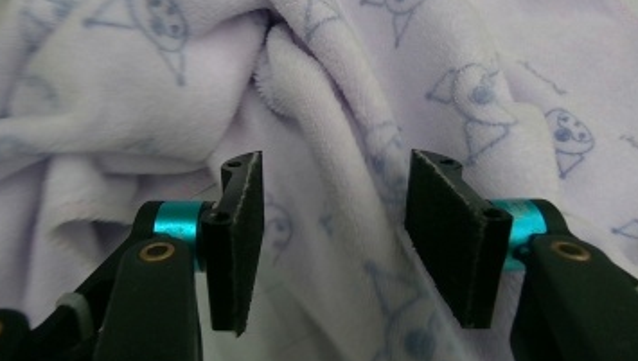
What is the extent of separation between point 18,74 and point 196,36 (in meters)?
0.057

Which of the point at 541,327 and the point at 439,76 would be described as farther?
the point at 439,76

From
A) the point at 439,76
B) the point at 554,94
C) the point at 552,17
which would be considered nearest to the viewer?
the point at 439,76

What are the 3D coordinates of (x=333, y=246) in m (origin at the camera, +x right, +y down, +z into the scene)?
(0.004, 0.019, 0.112)

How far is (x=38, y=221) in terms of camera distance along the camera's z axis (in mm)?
113

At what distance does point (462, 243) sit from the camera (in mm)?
78

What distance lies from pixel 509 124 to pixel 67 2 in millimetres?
137

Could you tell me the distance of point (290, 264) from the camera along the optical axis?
0.412 feet

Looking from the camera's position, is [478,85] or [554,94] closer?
[478,85]

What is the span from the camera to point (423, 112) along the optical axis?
0.129m

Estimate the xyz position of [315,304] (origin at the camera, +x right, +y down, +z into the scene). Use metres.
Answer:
(-0.001, 0.040, 0.126)

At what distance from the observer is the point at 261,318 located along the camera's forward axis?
0.429ft

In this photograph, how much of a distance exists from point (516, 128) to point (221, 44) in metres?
0.093

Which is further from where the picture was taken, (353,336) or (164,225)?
(353,336)

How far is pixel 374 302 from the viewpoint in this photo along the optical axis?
10.0 centimetres

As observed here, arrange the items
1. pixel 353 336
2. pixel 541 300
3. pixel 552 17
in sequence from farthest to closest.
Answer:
pixel 552 17 → pixel 353 336 → pixel 541 300

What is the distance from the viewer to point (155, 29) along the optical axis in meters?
0.110

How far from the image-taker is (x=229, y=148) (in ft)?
0.454

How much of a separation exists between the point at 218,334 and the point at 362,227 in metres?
0.063

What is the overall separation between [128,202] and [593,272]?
0.126 m

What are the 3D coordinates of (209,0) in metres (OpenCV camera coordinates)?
(-0.033, -0.054, 0.114)

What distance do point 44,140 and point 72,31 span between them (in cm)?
3.1

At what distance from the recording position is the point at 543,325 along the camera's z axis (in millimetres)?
67
